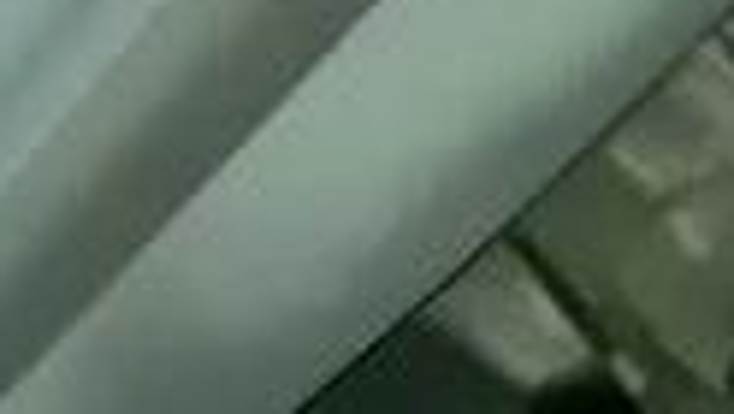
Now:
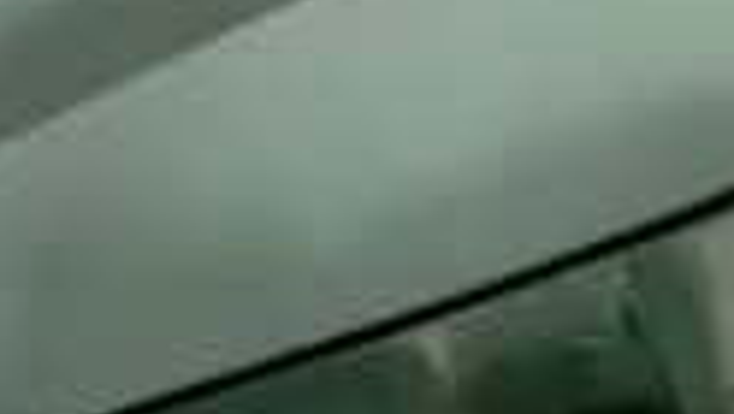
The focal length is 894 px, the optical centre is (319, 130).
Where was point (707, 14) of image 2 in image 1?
[514, 51]
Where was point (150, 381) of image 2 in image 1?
out of view
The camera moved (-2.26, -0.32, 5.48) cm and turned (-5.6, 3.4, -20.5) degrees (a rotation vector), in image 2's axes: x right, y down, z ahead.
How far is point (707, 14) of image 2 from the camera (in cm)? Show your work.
Same point in image 1: (514, 51)
Lens distortion: too large to triangulate
Estimated depth ≈ 12.9 cm
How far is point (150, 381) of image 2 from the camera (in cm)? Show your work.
Same point in image 1: out of view, so can't triangulate
Estimated depth ≈ 15.1 cm
